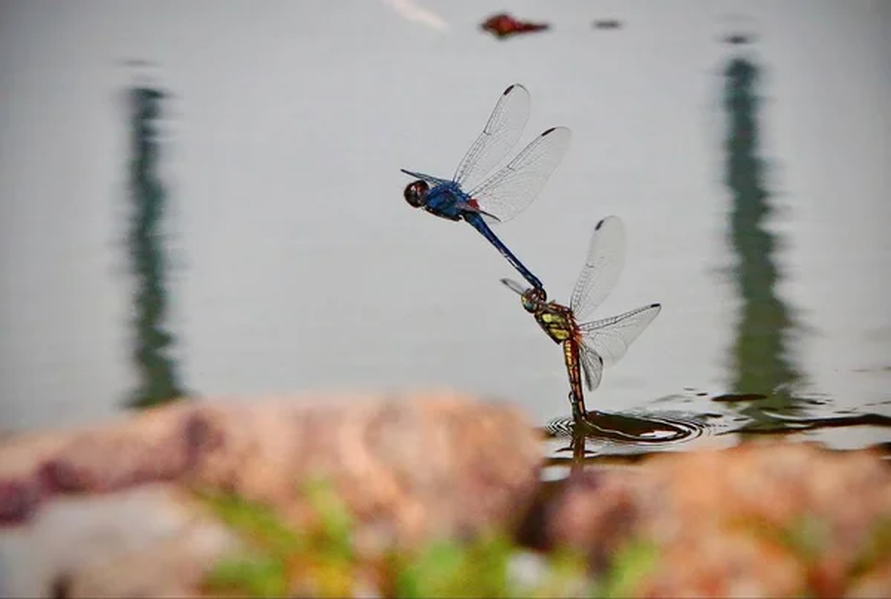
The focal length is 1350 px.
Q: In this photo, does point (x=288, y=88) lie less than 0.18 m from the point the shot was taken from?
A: Nope.
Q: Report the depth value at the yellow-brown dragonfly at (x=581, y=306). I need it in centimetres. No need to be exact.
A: Approximately 36 cm.
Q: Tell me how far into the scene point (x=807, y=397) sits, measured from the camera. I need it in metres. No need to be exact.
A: Approximately 0.37 m.
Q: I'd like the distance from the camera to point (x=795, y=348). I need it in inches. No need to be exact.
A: Approximately 15 in.
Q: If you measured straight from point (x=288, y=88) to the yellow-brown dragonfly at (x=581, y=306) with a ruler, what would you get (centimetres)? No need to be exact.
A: Approximately 10 cm.
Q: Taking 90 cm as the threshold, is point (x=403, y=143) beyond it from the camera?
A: Nope.
